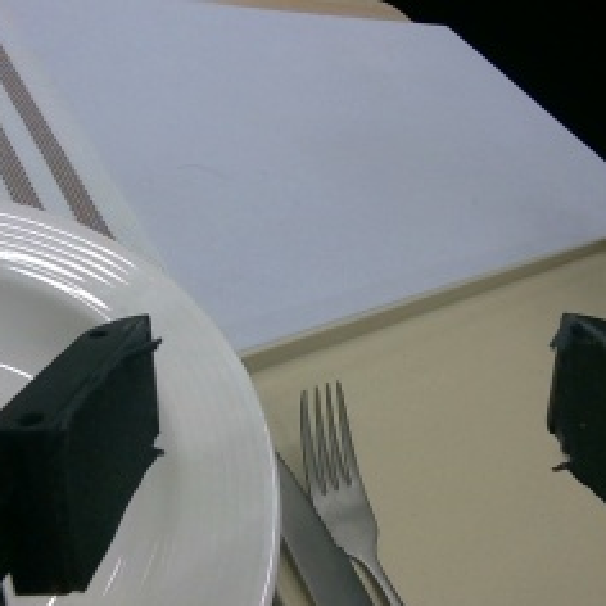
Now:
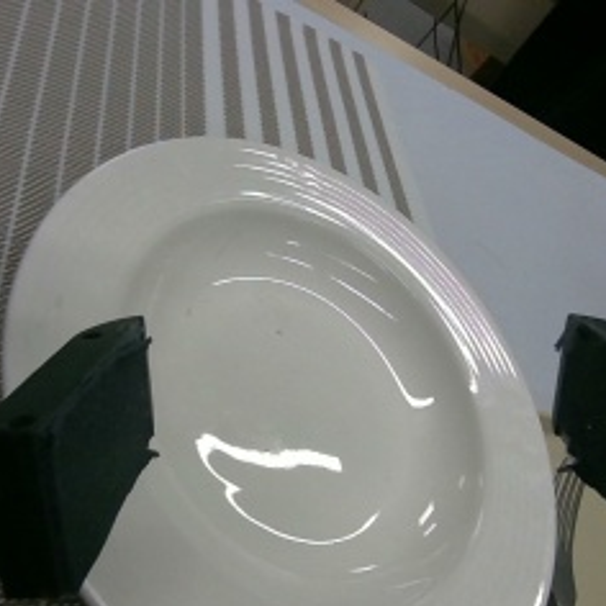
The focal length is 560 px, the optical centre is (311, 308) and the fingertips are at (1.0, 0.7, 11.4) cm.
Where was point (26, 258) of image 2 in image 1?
out of view
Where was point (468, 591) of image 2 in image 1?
out of view
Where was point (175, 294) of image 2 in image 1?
out of view
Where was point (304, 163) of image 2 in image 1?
out of view
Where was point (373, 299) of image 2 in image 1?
[15, 330]
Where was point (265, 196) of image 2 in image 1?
out of view
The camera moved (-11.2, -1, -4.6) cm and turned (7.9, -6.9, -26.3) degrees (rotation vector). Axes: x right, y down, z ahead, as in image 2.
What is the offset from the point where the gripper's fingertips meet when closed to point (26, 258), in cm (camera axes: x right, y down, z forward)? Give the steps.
Match in image 1: out of view, so can't triangulate
Depth ≈ 15.2 cm
Right of the camera = (x - centre x) * depth / focal length = (26 - 311) * 15.2 / 560 = -7.7 cm
Down from the camera = (y - centre y) * depth / focal length = (258 - 308) * 15.2 / 560 = -1.4 cm
From the fingertips = (right, down, depth) - fingertips = (-7.7, -1.4, 15.2) - (1.0, 0.7, 11.4) = (-8.7, -2.1, 3.8) cm
If I closed now, would that point be between the fingertips? no
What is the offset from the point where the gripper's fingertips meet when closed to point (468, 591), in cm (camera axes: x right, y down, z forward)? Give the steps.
Match in image 1: out of view, so can't triangulate
Depth ≈ 18.6 cm
Right of the camera = (x - centre x) * depth / focal length = (468 - 311) * 18.6 / 560 = 5.2 cm
Down from the camera = (y - centre y) * depth / focal length = (591 - 308) * 18.6 / 560 = 9.4 cm
From the fingertips = (right, down, depth) - fingertips = (5.2, 9.4, 18.6) - (1.0, 0.7, 11.4) = (4.2, 8.7, 7.2) cm
If I closed now, would that point be between the fingertips? no
